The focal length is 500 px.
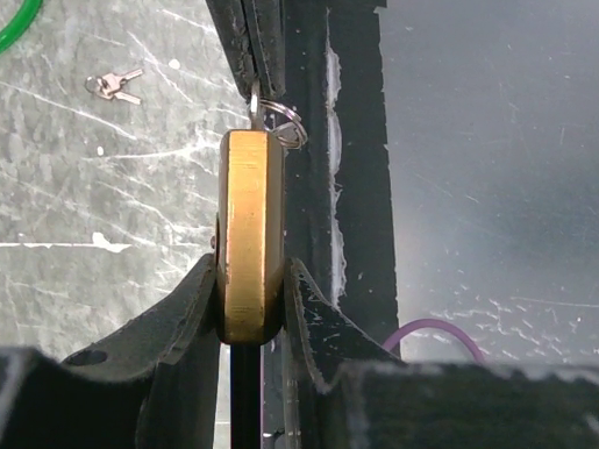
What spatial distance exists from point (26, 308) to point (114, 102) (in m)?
0.193

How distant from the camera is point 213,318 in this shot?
0.352 feet

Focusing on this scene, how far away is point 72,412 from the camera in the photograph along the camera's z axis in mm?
39

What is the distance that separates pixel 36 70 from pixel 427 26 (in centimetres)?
37.8

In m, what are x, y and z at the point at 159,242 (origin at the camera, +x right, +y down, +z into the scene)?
(-0.120, 0.015, 0.427)

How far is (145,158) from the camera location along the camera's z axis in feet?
1.440

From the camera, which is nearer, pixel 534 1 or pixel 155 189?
pixel 155 189

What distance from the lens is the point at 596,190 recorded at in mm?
492

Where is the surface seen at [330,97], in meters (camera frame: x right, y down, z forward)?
(0.029, -0.120, 0.472)

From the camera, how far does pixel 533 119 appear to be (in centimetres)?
49.8

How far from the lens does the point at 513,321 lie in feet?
1.487

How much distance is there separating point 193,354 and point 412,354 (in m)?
0.384

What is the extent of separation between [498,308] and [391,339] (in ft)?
0.336

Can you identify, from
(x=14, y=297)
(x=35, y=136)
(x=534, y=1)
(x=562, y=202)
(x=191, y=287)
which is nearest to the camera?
(x=191, y=287)

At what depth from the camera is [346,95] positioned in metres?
0.473

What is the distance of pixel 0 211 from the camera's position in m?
0.413

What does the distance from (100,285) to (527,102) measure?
0.436 meters

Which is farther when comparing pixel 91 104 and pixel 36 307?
pixel 91 104

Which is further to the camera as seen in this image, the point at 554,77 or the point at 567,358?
the point at 554,77

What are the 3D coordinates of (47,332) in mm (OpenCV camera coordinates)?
(-205, 87, 400)

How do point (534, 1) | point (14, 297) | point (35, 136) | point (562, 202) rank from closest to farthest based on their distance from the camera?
1. point (14, 297)
2. point (35, 136)
3. point (562, 202)
4. point (534, 1)

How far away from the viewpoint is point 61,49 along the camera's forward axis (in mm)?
448

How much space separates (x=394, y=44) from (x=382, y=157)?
119 millimetres
